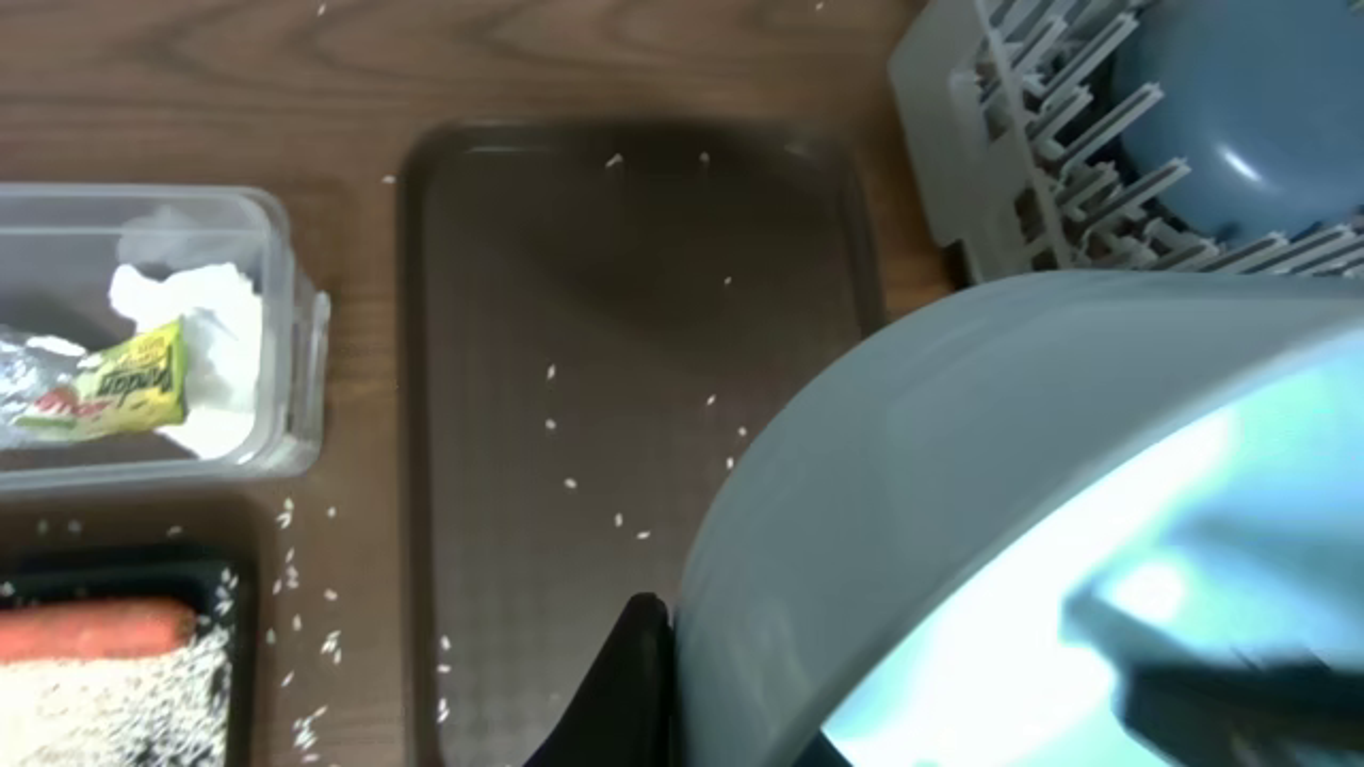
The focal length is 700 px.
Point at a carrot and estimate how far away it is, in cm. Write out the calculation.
Location: (120, 627)
Edges: (96, 600), (98, 656)
Size in the image = √((98 − 96)² + (656 − 600)²) = 56 px
Physical size ≈ 2.6 cm
Depth = focal length × physical size / size in the image = 700 × 2.6 / 56 = 32.5 cm
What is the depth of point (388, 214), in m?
0.423
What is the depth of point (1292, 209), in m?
0.439
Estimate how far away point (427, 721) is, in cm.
36.0
